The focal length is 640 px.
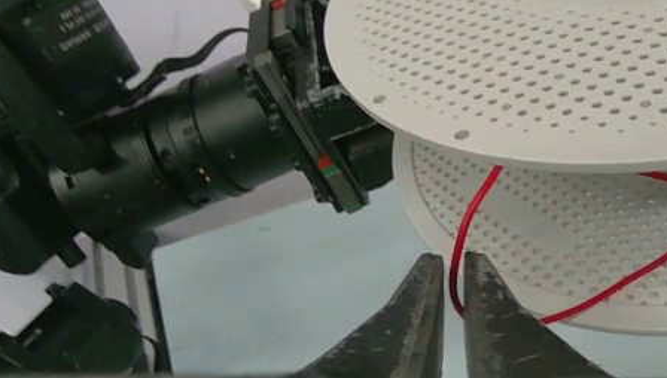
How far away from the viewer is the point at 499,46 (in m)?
0.163

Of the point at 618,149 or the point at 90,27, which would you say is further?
the point at 90,27

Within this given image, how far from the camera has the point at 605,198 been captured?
19.7 cm

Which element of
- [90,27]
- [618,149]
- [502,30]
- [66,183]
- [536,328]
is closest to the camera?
[536,328]

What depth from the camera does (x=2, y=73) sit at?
0.280 metres

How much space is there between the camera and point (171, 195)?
0.305m

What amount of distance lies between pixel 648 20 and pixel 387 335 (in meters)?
0.108

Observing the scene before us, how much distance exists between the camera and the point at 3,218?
0.323 metres

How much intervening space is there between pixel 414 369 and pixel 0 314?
1.397ft

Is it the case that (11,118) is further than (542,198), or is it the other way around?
(11,118)

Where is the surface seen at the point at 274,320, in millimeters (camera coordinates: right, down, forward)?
(-53, 125, 628)

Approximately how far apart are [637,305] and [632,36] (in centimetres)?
7.7

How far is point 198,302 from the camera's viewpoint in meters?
0.670

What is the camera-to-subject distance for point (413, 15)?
0.190 metres

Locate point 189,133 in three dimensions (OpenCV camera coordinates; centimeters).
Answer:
(-5.9, -2.4, 29.0)

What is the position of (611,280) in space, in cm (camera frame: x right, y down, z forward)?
(8.3, 2.8, 18.0)

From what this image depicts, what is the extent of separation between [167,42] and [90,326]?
0.351m

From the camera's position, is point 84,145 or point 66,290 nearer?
point 84,145

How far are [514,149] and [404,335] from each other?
5.7 centimetres

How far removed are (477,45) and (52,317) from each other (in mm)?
386

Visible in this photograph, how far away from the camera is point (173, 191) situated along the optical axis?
0.994ft

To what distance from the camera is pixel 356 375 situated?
0.256 ft

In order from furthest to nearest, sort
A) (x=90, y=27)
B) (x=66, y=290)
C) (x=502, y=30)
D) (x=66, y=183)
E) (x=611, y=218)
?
(x=66, y=290) → (x=66, y=183) → (x=90, y=27) → (x=611, y=218) → (x=502, y=30)
